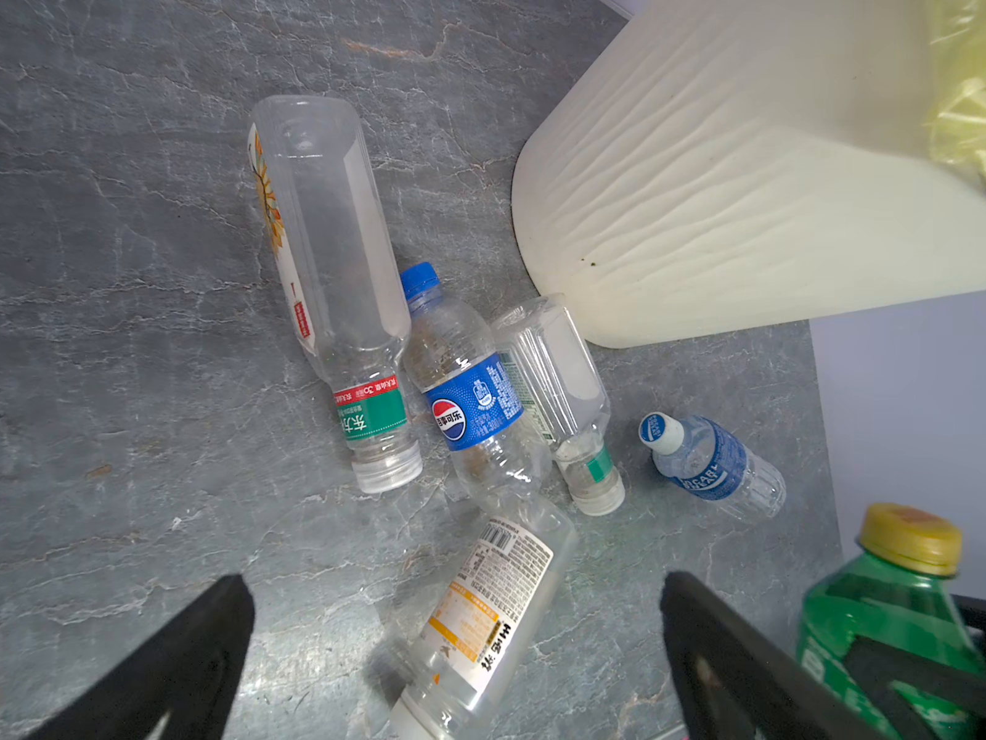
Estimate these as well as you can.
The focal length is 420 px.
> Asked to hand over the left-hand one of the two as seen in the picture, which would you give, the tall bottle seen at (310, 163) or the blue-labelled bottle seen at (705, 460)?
The tall bottle.
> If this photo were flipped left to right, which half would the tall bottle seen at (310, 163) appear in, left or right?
Right.
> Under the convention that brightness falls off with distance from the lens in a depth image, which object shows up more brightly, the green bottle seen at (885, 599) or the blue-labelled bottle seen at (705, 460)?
The green bottle.
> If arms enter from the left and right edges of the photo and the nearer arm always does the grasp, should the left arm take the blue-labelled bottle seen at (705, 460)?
No.
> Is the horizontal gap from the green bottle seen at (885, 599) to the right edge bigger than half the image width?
No.
